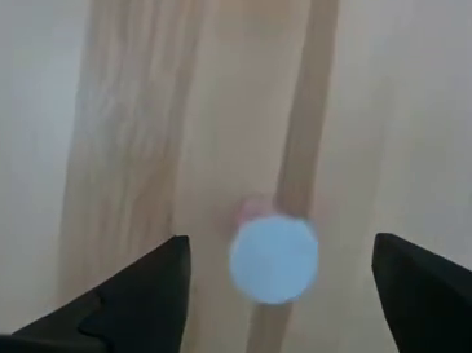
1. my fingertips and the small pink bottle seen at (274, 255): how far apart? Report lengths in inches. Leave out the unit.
0.7
